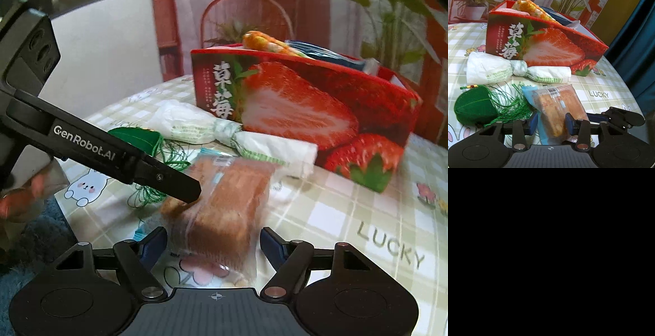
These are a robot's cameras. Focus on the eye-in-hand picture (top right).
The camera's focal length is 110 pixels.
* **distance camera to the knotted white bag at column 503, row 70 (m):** 0.19
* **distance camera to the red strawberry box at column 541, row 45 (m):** 0.22
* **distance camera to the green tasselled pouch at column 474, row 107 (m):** 0.11
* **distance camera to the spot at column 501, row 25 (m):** 0.16
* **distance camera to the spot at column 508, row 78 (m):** 0.21
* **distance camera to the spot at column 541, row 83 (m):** 0.25
